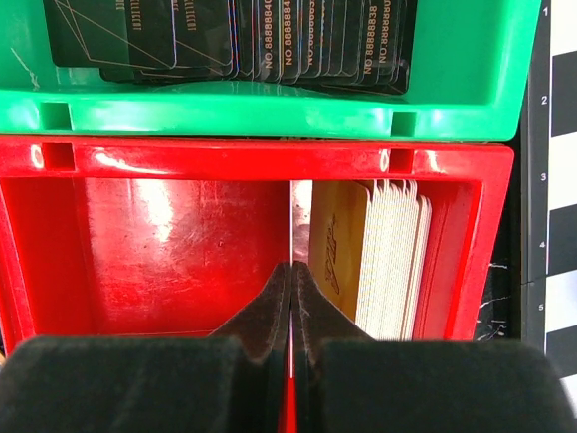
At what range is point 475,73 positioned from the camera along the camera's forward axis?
11.5 cm

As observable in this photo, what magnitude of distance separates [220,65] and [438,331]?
0.128m

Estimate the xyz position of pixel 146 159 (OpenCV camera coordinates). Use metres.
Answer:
(-0.036, -0.014, 0.100)

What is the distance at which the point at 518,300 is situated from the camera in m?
0.203

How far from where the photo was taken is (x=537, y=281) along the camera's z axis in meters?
0.197

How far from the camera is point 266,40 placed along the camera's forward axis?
0.489ft

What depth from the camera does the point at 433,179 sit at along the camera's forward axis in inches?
4.39

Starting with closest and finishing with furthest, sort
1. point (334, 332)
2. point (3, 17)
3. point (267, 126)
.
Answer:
point (334, 332) → point (267, 126) → point (3, 17)

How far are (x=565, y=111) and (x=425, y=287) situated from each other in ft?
0.346

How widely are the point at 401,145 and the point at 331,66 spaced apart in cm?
6.4

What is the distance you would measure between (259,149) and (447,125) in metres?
0.053

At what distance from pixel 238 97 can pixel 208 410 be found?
0.273 ft

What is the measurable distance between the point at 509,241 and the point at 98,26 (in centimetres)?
21.6

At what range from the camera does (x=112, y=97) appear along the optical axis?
0.096m

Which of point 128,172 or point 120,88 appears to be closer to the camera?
point 128,172

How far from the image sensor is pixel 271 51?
0.493 ft

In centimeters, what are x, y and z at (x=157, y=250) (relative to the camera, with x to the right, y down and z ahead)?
(-6.3, 1.6, 18.8)

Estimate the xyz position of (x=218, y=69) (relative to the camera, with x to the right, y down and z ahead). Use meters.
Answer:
(-0.027, -0.056, 0.148)

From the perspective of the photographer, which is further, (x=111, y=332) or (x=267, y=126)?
(x=111, y=332)

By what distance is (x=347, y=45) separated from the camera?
153mm

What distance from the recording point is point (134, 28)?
0.147m

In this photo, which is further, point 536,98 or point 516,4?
point 536,98

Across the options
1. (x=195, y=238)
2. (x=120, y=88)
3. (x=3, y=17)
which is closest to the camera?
(x=3, y=17)
